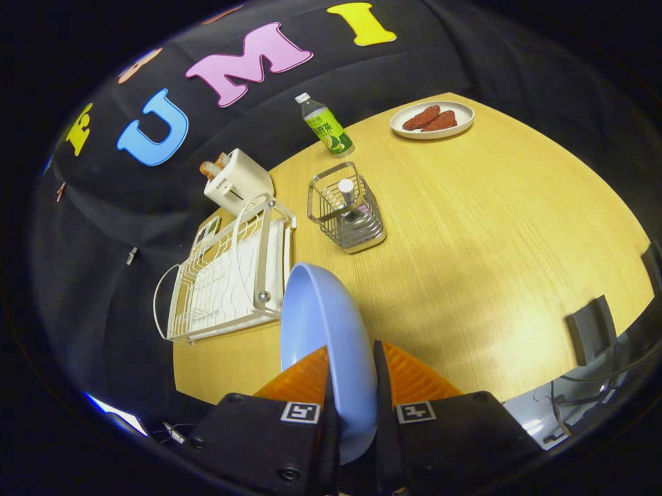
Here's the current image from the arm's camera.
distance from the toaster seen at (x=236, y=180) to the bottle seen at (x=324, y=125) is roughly 24.4 cm
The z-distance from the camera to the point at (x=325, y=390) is 8.2 cm.
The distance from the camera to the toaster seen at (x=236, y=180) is 48.0 cm.
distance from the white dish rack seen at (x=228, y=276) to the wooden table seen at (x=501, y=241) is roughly 50.6 cm
